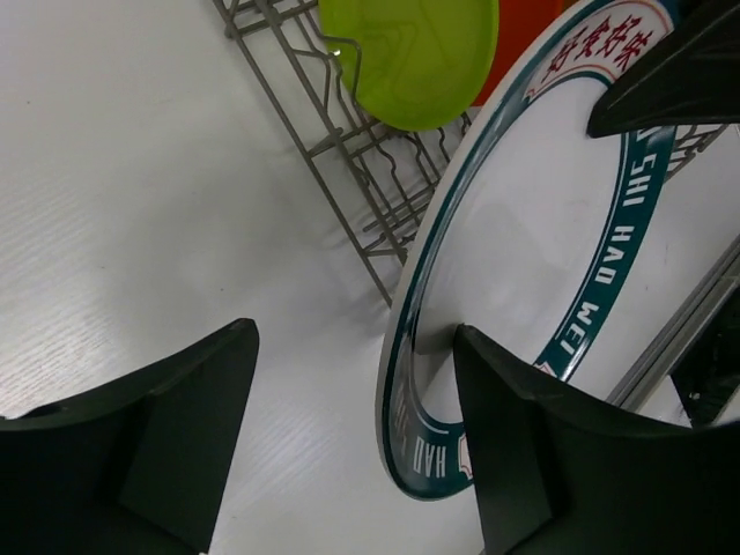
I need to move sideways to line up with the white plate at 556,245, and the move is 3.3in right.
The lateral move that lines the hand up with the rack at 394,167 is 1.0in right.
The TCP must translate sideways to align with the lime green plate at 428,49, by 1.7in right.
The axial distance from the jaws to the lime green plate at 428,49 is 9.2in.
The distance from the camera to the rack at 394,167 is 15.2in.
